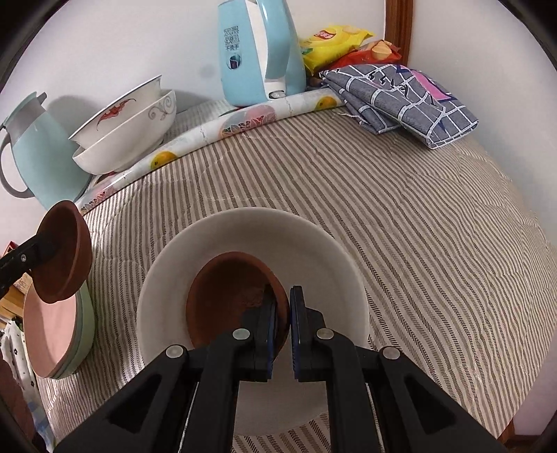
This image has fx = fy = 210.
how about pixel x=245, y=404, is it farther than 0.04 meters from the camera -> yes
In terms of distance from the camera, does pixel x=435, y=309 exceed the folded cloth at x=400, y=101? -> no
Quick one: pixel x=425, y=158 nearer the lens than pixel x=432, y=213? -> no
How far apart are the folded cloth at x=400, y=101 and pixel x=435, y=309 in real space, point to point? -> ~0.254 meters
